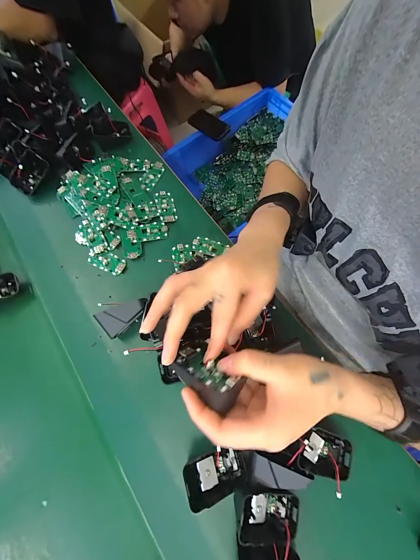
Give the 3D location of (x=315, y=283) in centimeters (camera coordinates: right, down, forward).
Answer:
(16.7, 0.6, 35.7)

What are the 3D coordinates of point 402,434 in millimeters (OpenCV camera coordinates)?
(180, 145, 212)

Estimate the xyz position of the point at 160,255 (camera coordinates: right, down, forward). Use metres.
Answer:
(-0.082, -0.040, 0.374)

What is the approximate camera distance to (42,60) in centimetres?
49.4

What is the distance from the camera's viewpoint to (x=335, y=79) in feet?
0.687

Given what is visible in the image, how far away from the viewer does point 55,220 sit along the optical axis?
40.0cm

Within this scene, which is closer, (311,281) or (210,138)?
(311,281)

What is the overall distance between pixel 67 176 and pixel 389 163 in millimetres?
473

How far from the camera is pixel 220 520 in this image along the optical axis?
0.883 feet

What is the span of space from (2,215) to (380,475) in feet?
2.306

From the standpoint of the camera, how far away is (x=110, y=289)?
0.353m

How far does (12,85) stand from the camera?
1.318 ft

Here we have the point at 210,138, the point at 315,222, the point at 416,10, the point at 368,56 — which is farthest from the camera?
the point at 210,138

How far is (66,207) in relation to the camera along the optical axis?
1.307ft

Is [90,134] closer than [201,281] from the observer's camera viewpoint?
No

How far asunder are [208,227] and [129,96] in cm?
80.9

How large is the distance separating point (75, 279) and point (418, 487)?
53.4 cm

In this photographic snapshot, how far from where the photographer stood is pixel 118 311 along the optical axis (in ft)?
0.990

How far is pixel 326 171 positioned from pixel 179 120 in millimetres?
1598

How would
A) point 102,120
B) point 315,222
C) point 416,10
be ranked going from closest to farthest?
1. point 416,10
2. point 315,222
3. point 102,120

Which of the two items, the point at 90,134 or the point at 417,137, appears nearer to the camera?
the point at 417,137

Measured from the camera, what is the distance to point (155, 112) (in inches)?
40.69

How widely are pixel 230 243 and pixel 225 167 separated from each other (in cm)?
62.8
